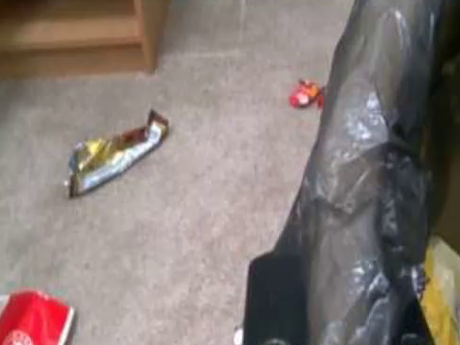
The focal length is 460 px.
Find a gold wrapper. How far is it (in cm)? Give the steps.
Pixel: (99, 160)
Edges: (70, 174), (168, 125)
Apparent span = sqrt((168 - 70)^2 + (174 - 125)^2) = 110 px
Physical span: about 18.3 cm
Depth = focal length * physical span / apparent span = 460 * 18.3 / 110 = 76.5 cm
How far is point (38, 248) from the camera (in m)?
0.696
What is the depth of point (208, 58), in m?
1.010
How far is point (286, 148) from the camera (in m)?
0.824
